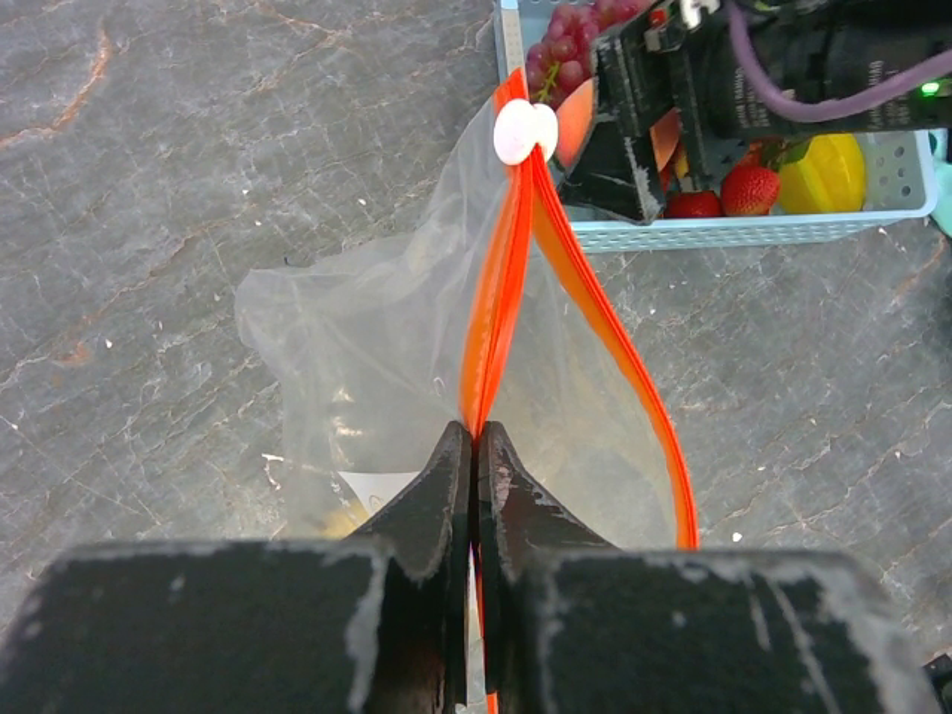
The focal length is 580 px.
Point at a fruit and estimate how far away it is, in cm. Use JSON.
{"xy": [751, 186], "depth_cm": 38.7}
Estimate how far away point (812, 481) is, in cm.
44.5
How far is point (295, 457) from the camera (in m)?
0.384
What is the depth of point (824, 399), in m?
0.456
